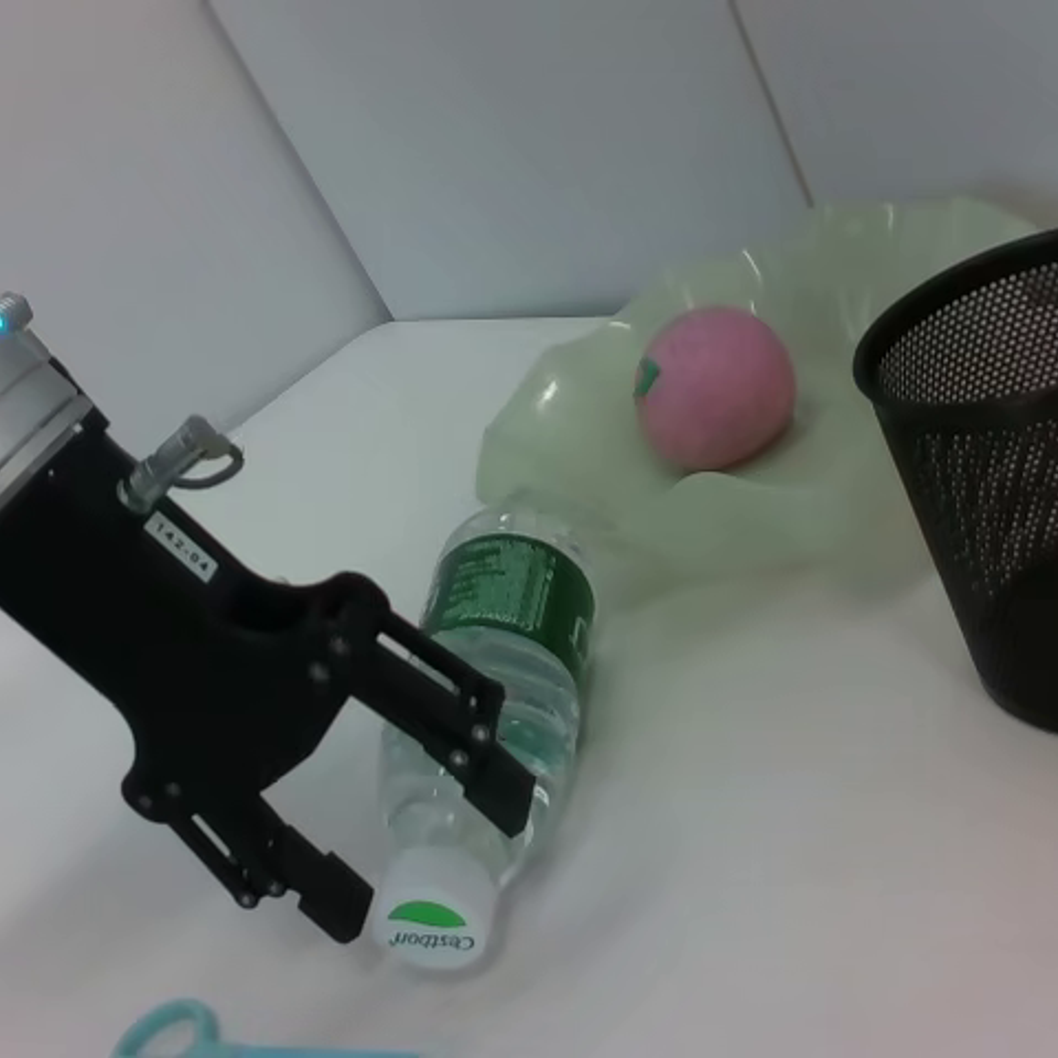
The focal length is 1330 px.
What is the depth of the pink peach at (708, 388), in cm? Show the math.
Actual size ≈ 6.3 cm
Edges: (634, 393), (797, 384)
Size in the image = √((797 - 634)² + (393 - 384)²) = 163 px
Distance = focal length · actual size / size in the image = 1330 · 6.3 / 163 = 51.4 cm
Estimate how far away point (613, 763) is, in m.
0.426
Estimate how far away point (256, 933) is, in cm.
44.4
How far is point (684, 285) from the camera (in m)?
0.594
